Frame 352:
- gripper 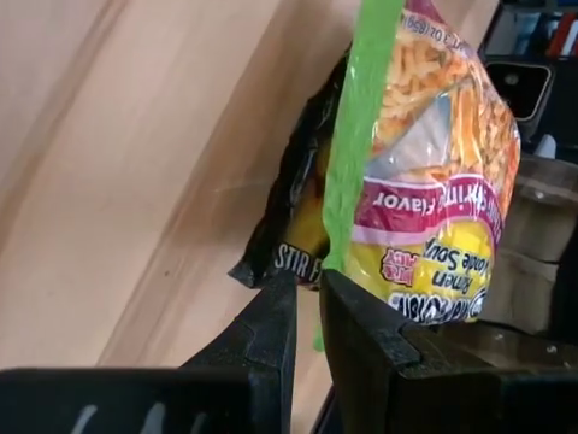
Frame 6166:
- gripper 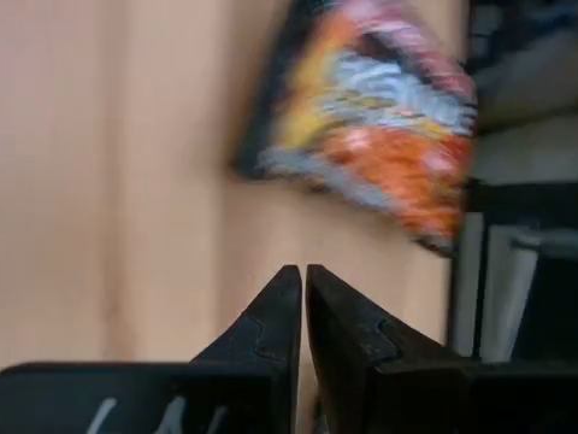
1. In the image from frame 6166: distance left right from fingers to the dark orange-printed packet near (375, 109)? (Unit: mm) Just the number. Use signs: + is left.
-39
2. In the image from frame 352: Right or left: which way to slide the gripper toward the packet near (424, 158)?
right
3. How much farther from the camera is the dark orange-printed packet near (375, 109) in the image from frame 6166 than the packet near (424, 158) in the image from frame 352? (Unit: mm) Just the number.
54
